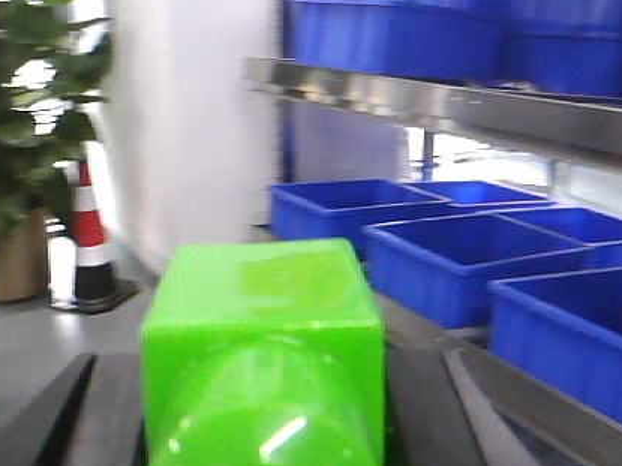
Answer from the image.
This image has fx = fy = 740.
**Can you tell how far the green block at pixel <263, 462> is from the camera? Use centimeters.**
7.6

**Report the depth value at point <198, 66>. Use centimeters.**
242.7

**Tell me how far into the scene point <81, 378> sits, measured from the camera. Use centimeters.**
9.9

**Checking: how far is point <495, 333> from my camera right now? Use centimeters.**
150.0

